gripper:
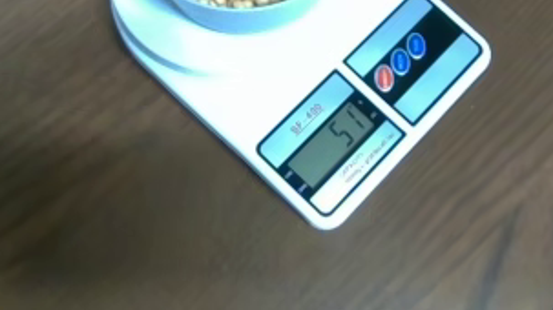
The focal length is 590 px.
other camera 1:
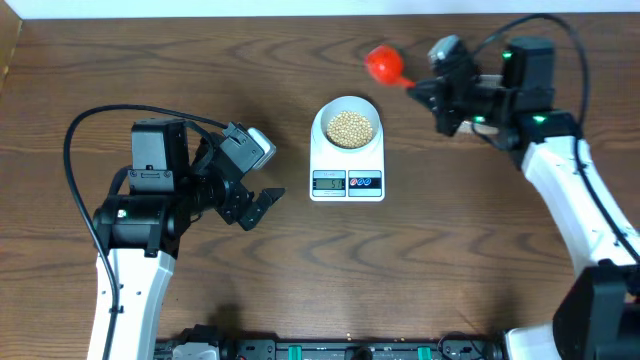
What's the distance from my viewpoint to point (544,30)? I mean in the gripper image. 37.5 cm
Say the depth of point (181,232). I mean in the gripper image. 33.7 cm
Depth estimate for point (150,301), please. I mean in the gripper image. 32.5 cm
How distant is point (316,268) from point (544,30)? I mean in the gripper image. 21.0 cm
